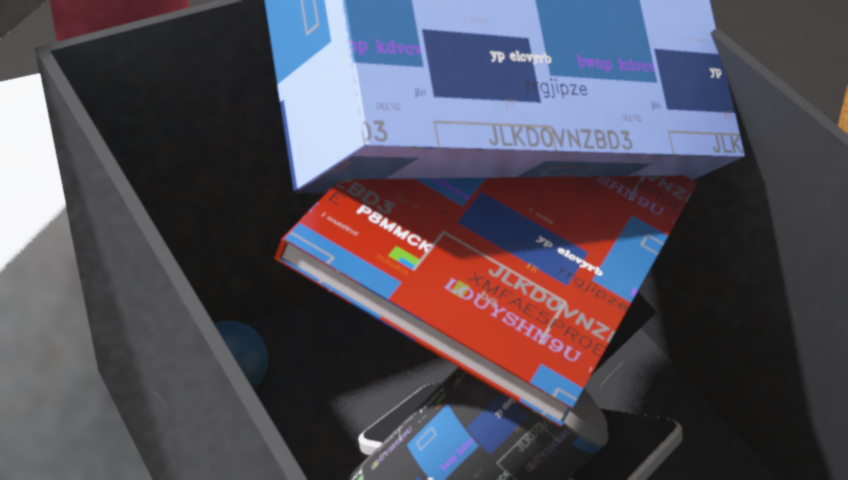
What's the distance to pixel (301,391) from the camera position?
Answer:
83.0 cm
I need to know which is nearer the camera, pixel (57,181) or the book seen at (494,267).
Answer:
the book seen at (494,267)
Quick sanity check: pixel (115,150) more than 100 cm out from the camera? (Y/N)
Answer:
N
